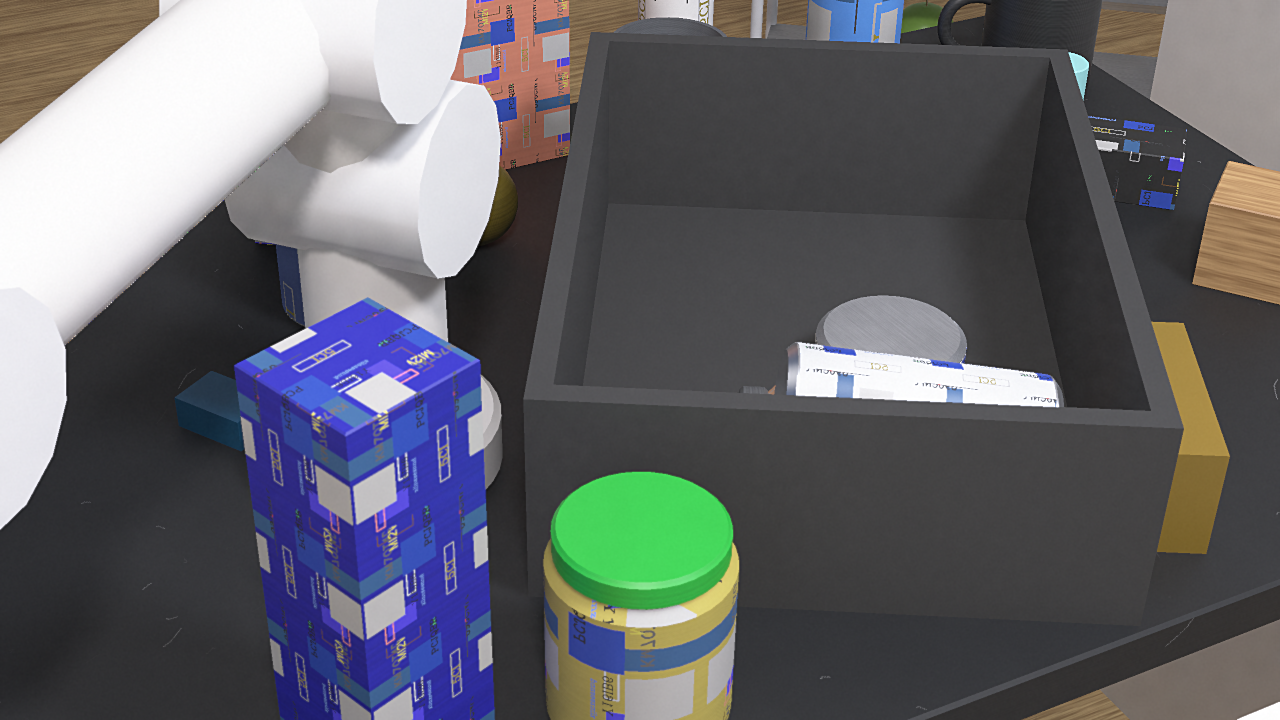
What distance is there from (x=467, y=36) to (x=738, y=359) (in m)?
0.296

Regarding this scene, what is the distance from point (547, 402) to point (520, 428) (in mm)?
185

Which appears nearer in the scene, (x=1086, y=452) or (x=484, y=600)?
(x=484, y=600)

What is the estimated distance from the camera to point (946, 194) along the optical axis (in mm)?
1228

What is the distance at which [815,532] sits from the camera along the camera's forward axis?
2.938 ft

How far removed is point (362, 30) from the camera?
30.72 inches

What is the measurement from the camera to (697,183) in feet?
4.046

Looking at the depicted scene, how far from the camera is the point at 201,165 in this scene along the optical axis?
745mm

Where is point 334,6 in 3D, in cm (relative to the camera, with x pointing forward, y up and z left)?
(78.1, 14.7, 12.7)

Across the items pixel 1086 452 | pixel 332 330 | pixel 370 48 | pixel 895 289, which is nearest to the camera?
pixel 332 330

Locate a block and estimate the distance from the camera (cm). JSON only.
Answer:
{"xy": [212, 410], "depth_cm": 102.0}

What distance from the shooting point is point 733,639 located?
2.724 feet

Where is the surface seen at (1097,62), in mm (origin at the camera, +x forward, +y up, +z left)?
(2489, 394, -606)

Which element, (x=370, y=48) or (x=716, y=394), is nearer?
(x=370, y=48)

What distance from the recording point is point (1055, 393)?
899mm

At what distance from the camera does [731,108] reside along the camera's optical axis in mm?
1201

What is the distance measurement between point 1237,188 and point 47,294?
75.4 cm
